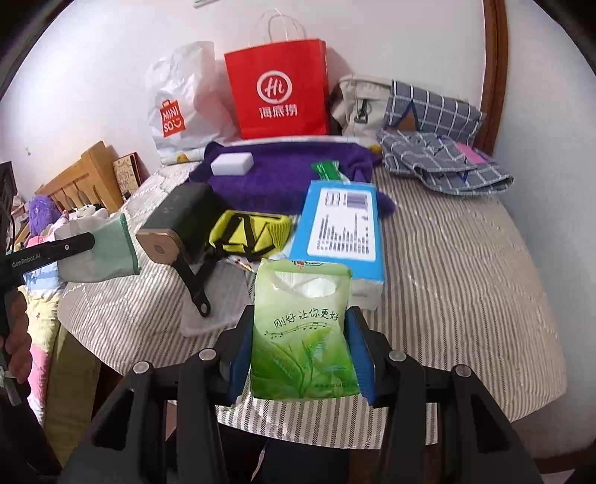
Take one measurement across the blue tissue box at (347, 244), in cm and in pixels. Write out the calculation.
Actual span ~ 8.7 cm
Edges: (294, 240), (381, 247)
Span in pixels = sqrt((381 - 294)**2 + (247 - 240)**2) = 87 px
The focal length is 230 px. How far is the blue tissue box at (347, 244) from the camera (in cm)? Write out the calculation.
Depth = focal length * actual span / span in pixels = 230 * 8.7 / 87 = 23.0 cm
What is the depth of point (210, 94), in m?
0.45
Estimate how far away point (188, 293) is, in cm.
26.5
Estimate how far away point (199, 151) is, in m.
0.52
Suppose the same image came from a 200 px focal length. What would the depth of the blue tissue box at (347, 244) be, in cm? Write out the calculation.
Depth = focal length * actual span / span in pixels = 200 * 8.7 / 87 = 20.0 cm
